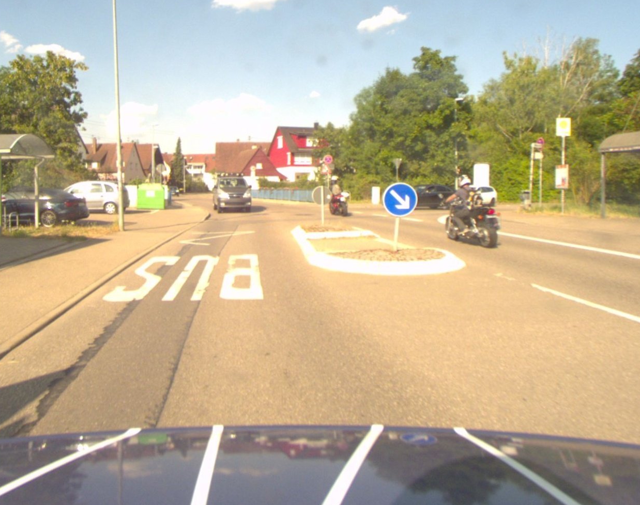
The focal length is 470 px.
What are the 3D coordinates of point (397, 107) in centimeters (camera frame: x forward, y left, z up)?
(3762, -565, 1139)

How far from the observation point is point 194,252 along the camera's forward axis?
11.5 m

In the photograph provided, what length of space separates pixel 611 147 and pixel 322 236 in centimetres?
987

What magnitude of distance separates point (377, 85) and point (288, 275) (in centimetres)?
3520

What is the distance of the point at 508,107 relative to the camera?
48064 mm

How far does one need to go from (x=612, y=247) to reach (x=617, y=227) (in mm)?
3833

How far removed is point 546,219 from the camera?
19.1 m

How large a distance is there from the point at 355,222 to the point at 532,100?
112ft

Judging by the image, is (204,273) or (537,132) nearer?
(204,273)

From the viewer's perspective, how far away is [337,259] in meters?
9.41

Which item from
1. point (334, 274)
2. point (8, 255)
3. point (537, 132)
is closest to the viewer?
point (334, 274)

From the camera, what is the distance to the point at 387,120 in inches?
1516

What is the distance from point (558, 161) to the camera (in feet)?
62.3

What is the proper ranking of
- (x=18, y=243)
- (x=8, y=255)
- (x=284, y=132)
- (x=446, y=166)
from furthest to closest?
1. (x=284, y=132)
2. (x=446, y=166)
3. (x=18, y=243)
4. (x=8, y=255)

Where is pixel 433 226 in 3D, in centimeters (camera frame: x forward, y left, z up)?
(1766, -372, 98)

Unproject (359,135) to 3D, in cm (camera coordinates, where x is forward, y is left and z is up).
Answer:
(4197, -305, 1040)

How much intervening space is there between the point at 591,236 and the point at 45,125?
107 ft

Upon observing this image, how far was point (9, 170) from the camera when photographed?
1269 inches

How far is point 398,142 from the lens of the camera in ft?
122

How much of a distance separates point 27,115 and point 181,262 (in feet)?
100

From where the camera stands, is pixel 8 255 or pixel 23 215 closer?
pixel 8 255

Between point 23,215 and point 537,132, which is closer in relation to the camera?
point 23,215

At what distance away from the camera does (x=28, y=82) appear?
30.7 meters
